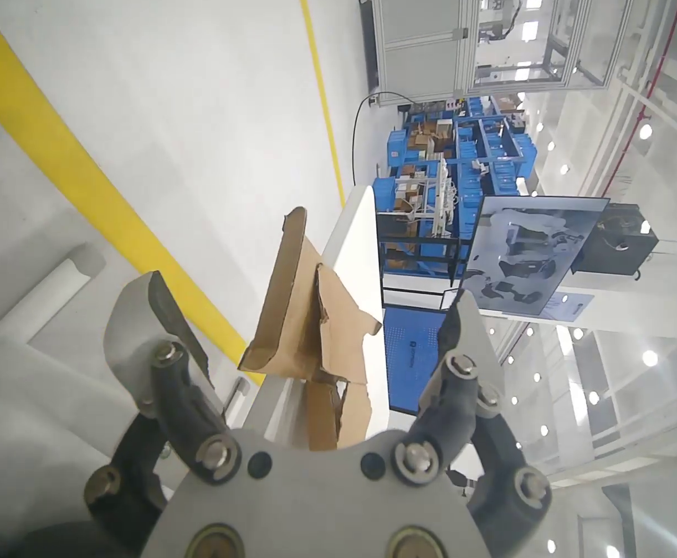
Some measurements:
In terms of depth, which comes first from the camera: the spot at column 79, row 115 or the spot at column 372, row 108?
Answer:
the spot at column 79, row 115
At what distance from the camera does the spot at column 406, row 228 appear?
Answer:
2.58 m
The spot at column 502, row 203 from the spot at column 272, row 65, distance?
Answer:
1.79 m
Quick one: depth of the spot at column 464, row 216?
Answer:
3.11 m
